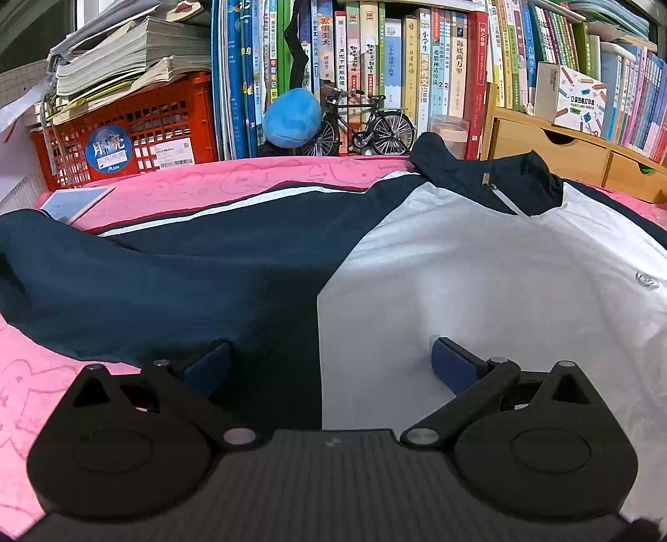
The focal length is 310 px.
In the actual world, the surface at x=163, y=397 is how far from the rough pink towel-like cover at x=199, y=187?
306 mm
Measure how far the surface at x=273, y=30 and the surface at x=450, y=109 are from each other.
256 mm
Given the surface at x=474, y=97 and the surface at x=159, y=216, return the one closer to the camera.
the surface at x=159, y=216
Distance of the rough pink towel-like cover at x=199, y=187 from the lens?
326 mm
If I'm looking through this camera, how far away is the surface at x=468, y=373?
102 mm
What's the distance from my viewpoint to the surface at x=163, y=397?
70 mm
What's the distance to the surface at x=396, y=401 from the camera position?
122 mm
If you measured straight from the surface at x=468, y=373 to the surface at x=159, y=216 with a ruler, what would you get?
291 mm
